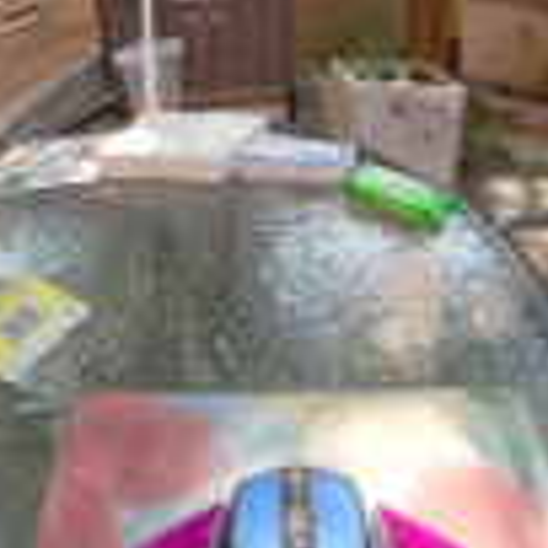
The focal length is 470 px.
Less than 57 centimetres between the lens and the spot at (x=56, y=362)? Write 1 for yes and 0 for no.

1

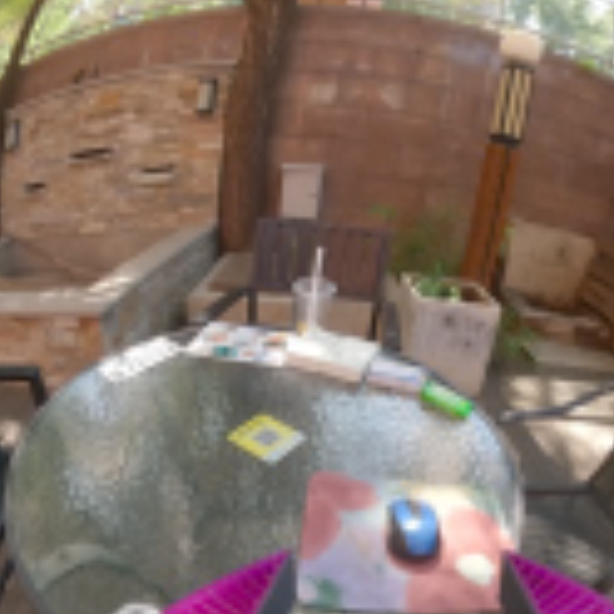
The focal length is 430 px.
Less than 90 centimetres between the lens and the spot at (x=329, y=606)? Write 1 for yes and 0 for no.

1

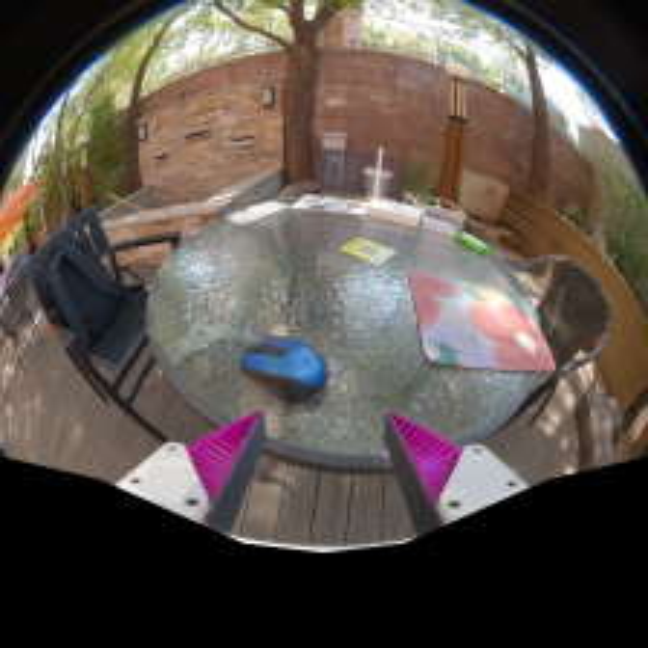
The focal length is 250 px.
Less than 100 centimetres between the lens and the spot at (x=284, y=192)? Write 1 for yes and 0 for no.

0

